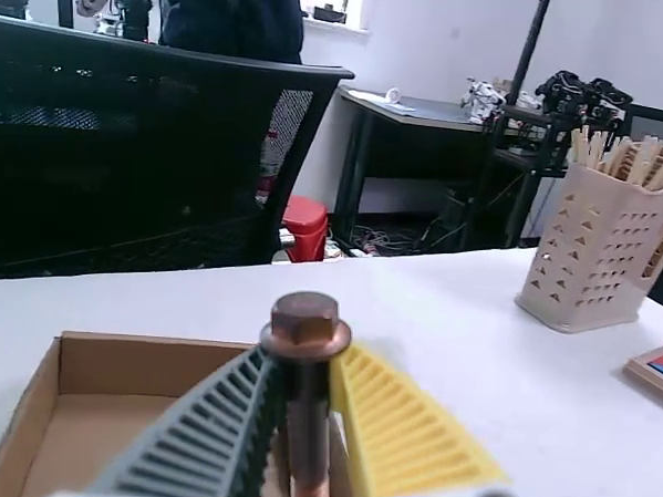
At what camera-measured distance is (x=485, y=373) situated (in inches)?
16.03

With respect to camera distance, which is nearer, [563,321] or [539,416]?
[539,416]

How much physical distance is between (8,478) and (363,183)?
203.8cm

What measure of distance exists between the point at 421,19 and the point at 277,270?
1960mm

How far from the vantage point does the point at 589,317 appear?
48.1 centimetres

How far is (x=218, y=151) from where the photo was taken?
66.7cm

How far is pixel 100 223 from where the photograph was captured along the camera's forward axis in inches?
25.45

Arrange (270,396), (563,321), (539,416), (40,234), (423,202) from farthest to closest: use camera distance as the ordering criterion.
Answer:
(423,202) → (40,234) → (563,321) → (539,416) → (270,396)

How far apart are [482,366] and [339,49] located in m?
1.902

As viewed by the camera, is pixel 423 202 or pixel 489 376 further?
pixel 423 202

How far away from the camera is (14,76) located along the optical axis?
1.656ft

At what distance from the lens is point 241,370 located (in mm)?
110

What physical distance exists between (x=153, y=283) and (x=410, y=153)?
5.967ft

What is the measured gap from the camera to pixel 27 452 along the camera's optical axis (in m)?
0.255

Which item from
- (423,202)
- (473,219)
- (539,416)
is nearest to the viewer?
(539,416)

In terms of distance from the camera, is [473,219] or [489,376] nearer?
[489,376]

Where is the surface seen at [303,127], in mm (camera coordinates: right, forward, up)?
(-40, 715, 173)

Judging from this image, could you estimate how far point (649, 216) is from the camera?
444 mm

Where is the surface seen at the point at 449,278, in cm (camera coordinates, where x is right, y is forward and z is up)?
(13.0, 55.1, -3.3)

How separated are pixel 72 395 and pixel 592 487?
12.97 inches

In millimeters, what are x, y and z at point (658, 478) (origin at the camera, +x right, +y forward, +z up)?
(216, 331, -152)

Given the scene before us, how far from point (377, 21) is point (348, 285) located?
1863 millimetres

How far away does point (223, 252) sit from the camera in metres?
0.767
